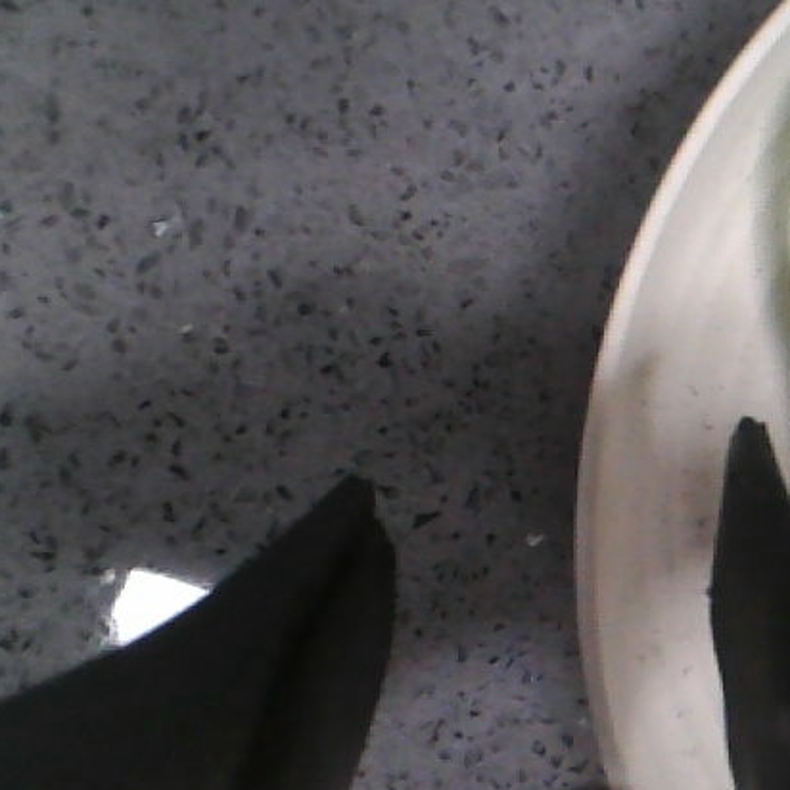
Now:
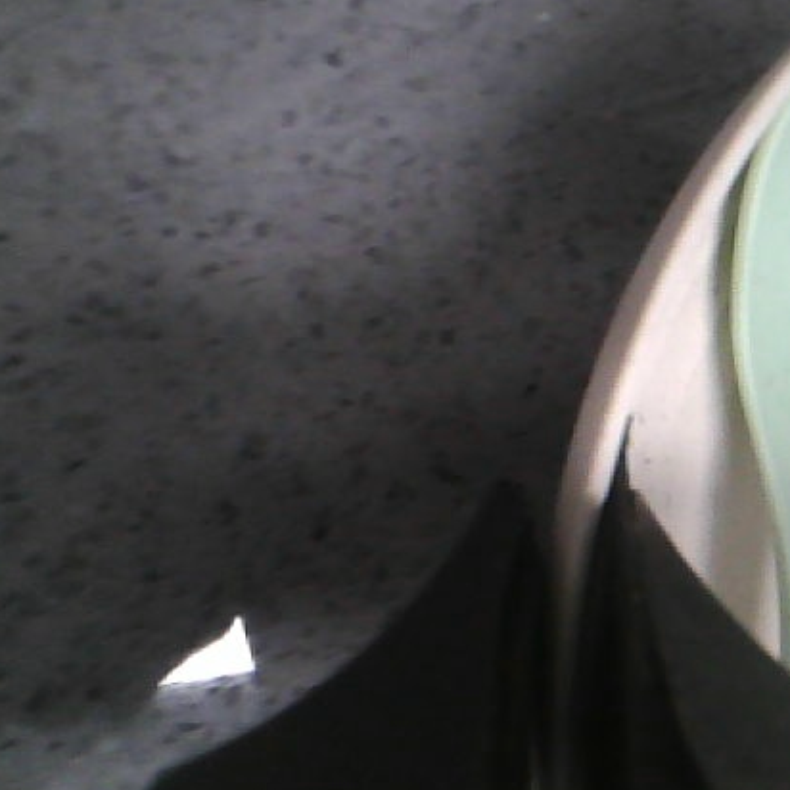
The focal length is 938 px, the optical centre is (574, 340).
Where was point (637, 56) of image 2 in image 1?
out of view
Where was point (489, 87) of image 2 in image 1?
out of view
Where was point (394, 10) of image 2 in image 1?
out of view
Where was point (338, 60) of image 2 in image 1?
out of view
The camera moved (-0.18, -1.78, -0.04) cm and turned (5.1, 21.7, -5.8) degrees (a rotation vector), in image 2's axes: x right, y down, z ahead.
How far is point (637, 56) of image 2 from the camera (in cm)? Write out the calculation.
In image 1: out of view, so can't triangulate
Estimated depth ≈ 20.1 cm
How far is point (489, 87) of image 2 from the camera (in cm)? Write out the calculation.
In image 1: out of view, so can't triangulate
Estimated depth ≈ 18.1 cm
